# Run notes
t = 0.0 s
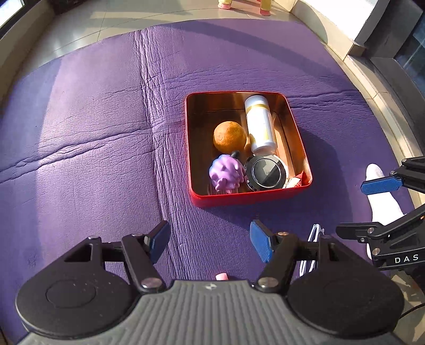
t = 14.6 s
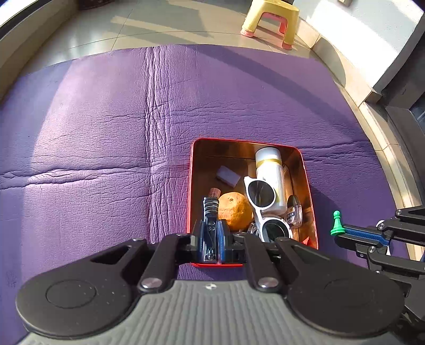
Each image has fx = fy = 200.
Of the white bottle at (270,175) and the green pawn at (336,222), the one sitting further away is the white bottle.
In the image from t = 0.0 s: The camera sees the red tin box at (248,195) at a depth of 27.0 cm.
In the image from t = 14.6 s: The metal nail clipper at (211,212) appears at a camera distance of 15.5 cm.
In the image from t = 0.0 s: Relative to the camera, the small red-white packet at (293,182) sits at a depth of 30.0 cm.
